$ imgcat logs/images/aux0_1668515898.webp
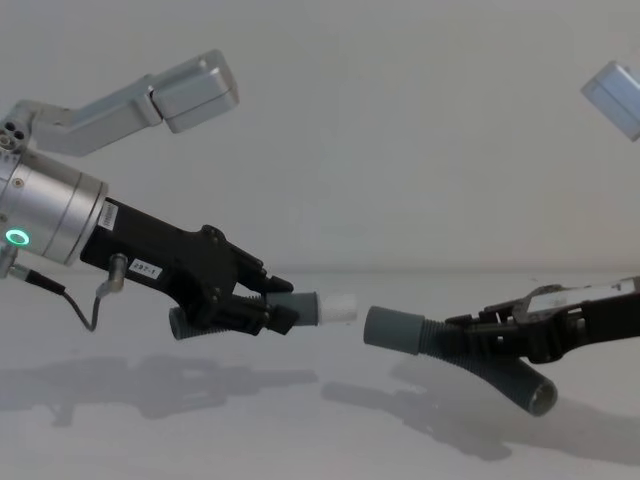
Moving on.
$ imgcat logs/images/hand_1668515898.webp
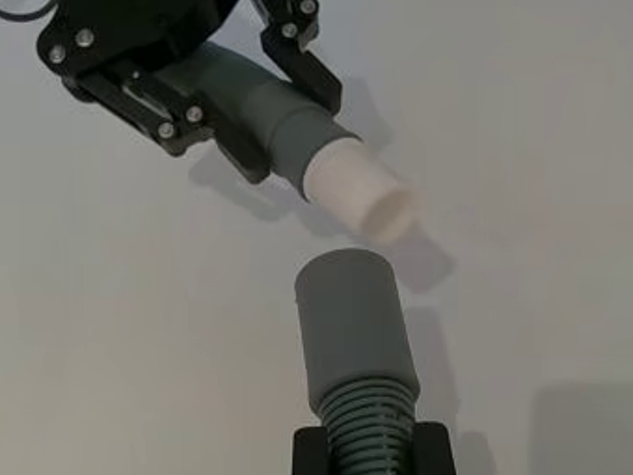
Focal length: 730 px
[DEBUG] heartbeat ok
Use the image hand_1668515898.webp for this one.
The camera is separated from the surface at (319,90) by 22.1 cm.
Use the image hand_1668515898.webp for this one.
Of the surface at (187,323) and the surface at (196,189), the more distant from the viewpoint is the surface at (196,189).
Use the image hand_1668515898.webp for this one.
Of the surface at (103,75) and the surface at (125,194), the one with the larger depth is the surface at (125,194).
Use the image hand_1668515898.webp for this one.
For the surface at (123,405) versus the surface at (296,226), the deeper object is the surface at (296,226).
